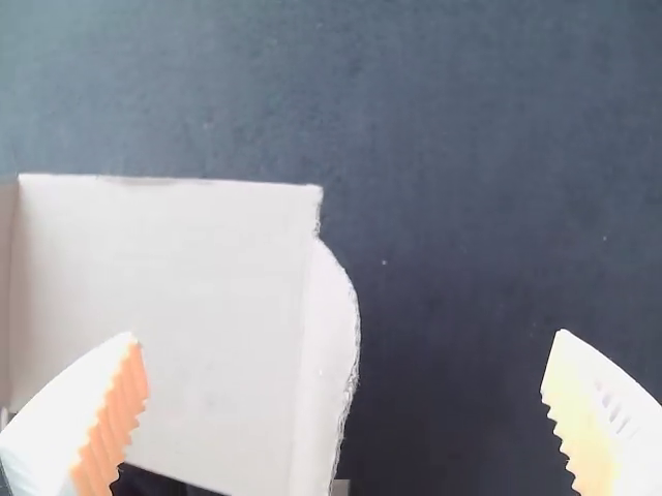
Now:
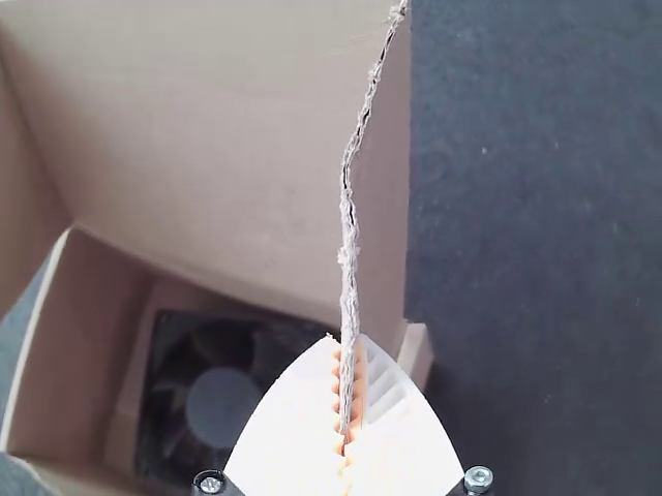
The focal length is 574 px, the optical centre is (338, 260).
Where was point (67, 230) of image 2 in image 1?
[9, 415]
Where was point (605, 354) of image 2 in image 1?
[525, 459]
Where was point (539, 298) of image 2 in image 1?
[452, 412]
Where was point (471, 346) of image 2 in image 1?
[388, 466]
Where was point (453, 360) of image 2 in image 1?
[372, 479]
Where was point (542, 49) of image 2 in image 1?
[447, 119]
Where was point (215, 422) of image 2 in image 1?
out of view
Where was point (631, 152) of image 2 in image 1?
[551, 232]
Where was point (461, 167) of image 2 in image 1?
[364, 283]
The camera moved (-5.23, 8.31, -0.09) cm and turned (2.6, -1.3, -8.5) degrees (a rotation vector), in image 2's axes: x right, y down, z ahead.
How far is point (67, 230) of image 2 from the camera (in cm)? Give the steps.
Match in image 1: (9, 415)
Lens distortion: too large to triangulate
Estimated depth: about 24.8 cm
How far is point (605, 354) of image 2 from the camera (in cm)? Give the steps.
Match in image 1: (525, 459)
Lens distortion: too large to triangulate
Estimated depth: about 26.6 cm
